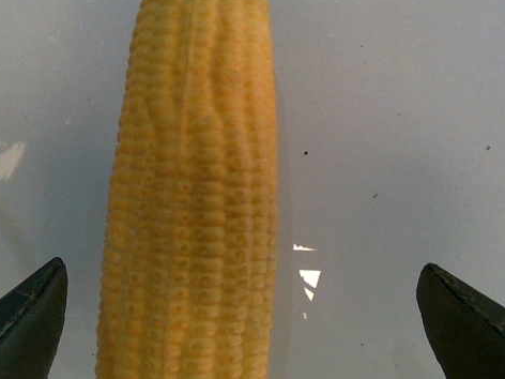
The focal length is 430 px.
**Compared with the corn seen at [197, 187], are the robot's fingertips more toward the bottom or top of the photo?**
Bottom.

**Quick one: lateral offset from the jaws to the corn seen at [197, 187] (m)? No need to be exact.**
Left by 0.01 m.

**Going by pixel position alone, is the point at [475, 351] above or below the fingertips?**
Below.

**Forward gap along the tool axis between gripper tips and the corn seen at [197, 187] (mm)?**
14 mm.

